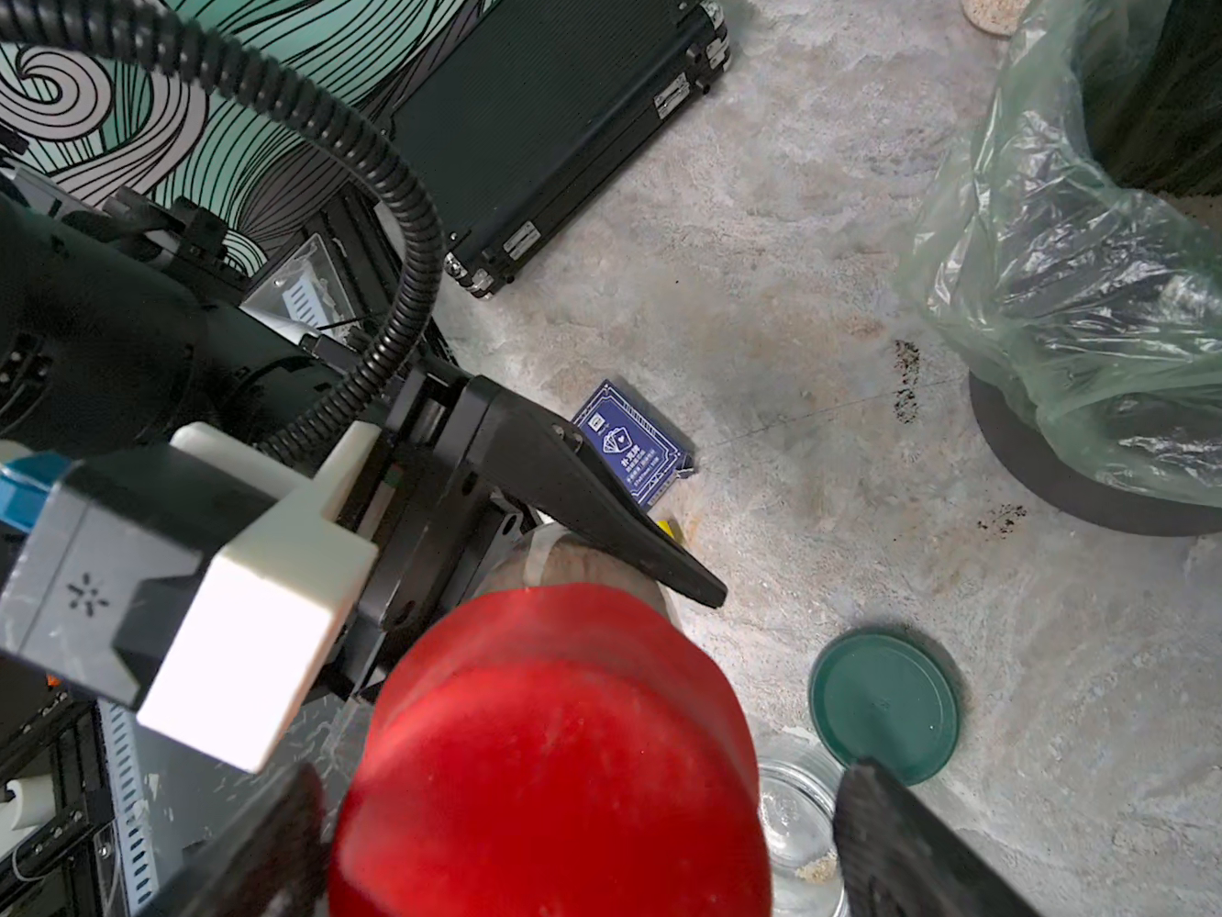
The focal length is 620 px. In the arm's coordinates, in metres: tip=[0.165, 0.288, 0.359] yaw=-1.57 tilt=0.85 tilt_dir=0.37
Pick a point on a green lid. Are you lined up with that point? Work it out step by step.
Green lid: pixel (883, 704)
Going straight down, the gripper lands at: (570, 792)
Gap right in the image ~ 0.065 m
Gap up in the image ~ -0.005 m (measured parallel to the ground, though from here the point appears above the landing spot)
Image right, in the arm's axes = (cos(yaw), sin(yaw)) = (cos(-1.57), sin(-1.57)) = (0.001, -1.000)
Image up, in the arm's axes = (-sin(yaw), cos(yaw)) = (1.000, 0.001)
Move = gap right * image right + gap up * image up = 0.065 * (0.001, -1.000) + (-0.005) * (1.000, 0.001) = (-0.005, -0.065) m
Goal = tip + move = (0.165, 0.288) + (-0.005, -0.065) = (0.160, 0.223) m
Distance to move = sqrt((-0.005)**2 + (-0.065)**2) = 0.065 m
Lined up (within 0.02 m)? 0.065 >= 0.02, so no
